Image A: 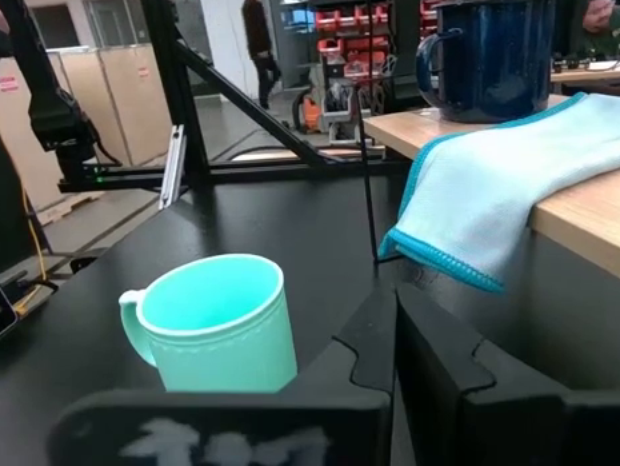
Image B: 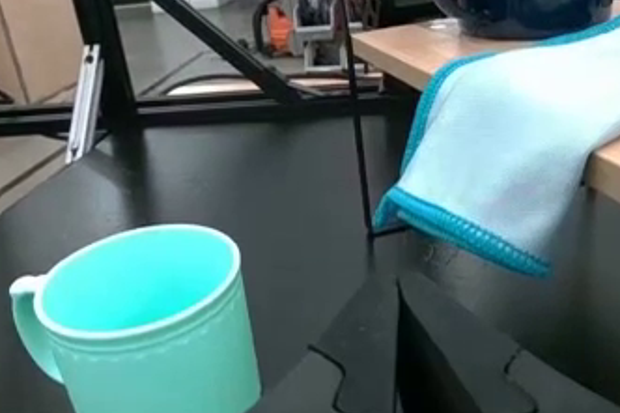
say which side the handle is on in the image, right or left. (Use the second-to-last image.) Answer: Right.
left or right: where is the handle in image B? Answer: Left.
